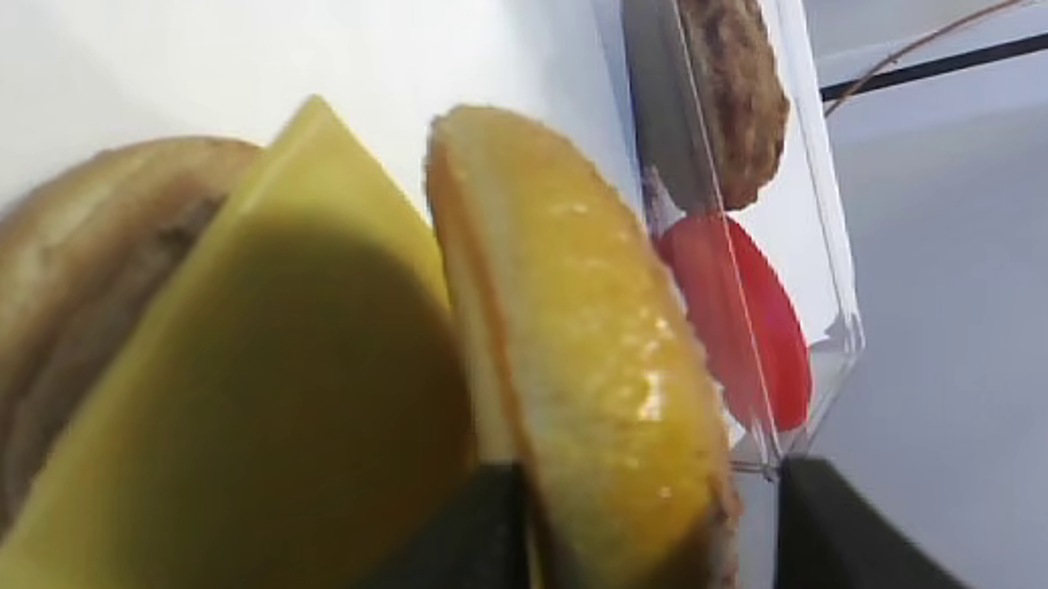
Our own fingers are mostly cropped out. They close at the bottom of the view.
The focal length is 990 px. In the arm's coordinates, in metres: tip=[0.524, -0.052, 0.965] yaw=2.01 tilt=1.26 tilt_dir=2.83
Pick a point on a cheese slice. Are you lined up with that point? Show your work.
Cheese slice: at (273, 431)
Going straight down, the gripper lands at: (653, 570)
Gap right in the image ~ -0.008 m
Gap up in the image ~ 0.024 m
Image right, in the arm's axes = (cos(yaw), sin(yaw)) = (cos(2.01), sin(2.01)) = (-0.425, 0.905)
Image up, in the arm's axes = (-sin(yaw), cos(yaw)) = (-0.905, -0.425)
Move = gap right * image right + gap up * image up = -0.008 * (-0.425, 0.905) + 0.024 * (-0.905, -0.425) = (-0.018, -0.017) m
New position = tip + move = (0.524, -0.052) + (-0.018, -0.017) = (0.506, -0.069) m
Length of the move = sqrt((-0.018)**2 + (-0.017)**2) = 0.025 m
Lined up (within 0.02 m)? 0.025 >= 0.02, so no
